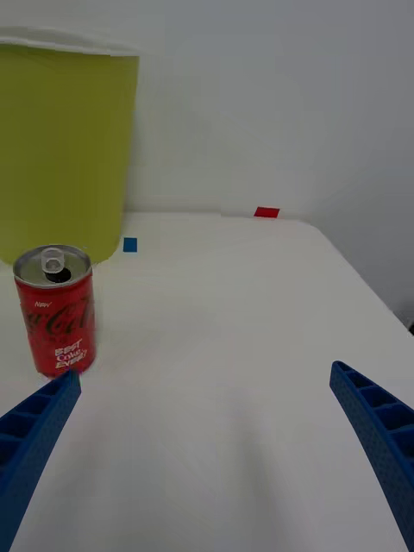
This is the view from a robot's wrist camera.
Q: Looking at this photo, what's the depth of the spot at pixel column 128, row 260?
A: Somewhere near 43.7 cm.
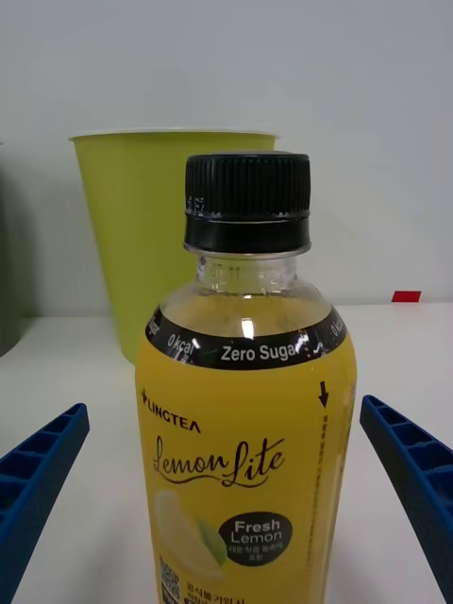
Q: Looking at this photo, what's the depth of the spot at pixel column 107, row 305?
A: Somewhere near 52.5 cm.
